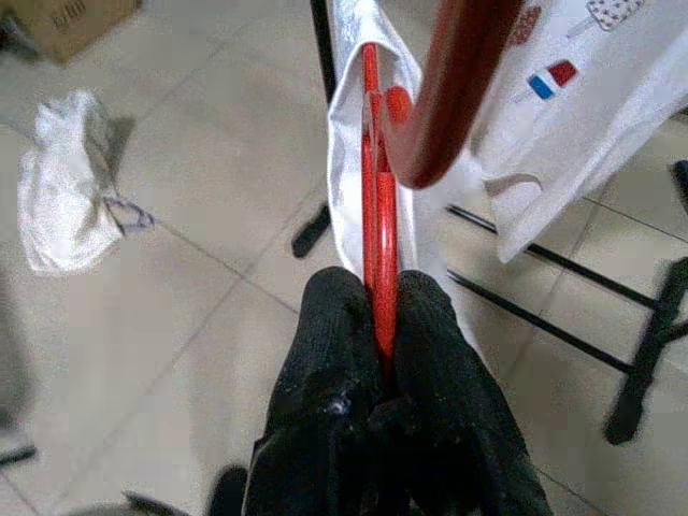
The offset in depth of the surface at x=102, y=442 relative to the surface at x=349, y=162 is 619 millimetres.
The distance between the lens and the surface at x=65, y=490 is 744 millimetres.
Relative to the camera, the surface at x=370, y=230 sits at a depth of 100 millimetres.
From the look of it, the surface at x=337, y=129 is 153 millimetres from the camera.
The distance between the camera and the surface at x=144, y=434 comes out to 766 millimetres.
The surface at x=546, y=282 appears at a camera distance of 820 millimetres.
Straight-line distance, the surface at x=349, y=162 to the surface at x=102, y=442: 845 millimetres.
